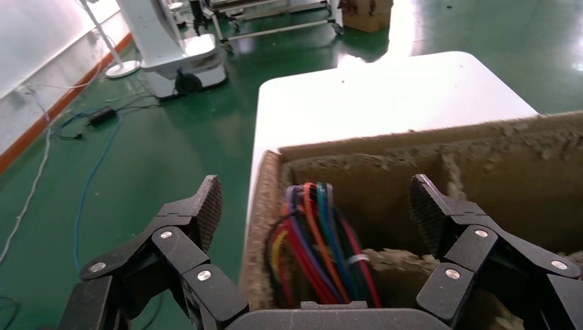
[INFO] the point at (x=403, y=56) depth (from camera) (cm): 240
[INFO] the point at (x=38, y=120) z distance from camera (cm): 250
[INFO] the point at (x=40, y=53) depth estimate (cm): 257
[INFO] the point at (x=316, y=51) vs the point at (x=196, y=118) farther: point at (x=316, y=51)
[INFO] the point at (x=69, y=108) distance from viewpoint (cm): 271
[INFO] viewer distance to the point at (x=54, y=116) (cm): 263
